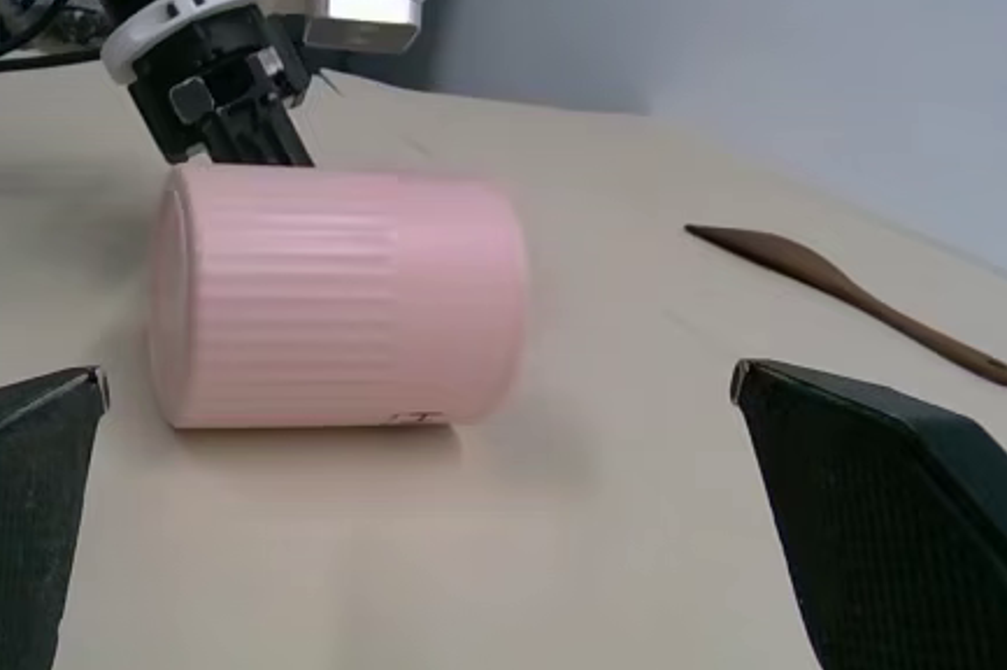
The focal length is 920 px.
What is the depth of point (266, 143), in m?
0.313
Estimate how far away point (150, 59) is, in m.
0.308
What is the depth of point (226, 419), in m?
0.256
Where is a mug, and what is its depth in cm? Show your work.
Location: (338, 326)
Opposite edges: (338, 173), (338, 426)
Size in pixels = 426 - 173 = 253 px
Real size ≈ 7.2 cm
Depth = focal length × real size / size in pixels = 920 × 7.2 / 253 = 26.2 cm
